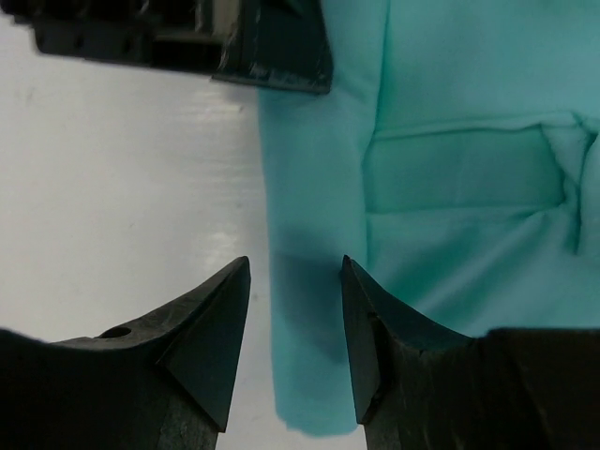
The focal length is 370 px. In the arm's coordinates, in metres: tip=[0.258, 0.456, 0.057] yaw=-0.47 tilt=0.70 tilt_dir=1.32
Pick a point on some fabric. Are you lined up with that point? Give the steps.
Fabric: pixel (444, 166)
Where the gripper would land, going straight down: (304, 255)
Gap right in the image ≈ 0.062 m
Gap up in the image ≈ 0.039 m
Image right, in the arm's axes = (cos(yaw), sin(yaw)) = (cos(-0.47), sin(-0.47)) = (0.892, -0.453)
Image up, in the arm's axes = (-sin(yaw), cos(yaw)) = (0.453, 0.892)
Move = gap right × image right + gap up × image up = 0.062 × (0.892, -0.453) + 0.039 × (0.453, 0.892) = (0.073, 0.007) m
Target = tip + move = (0.258, 0.456) + (0.073, 0.007) = (0.331, 0.463) m
Distance to move = √(0.073² + 0.007²) = 0.073 m
Lined up (within 0.02 m)? 0.073 ≥ 0.02, so no
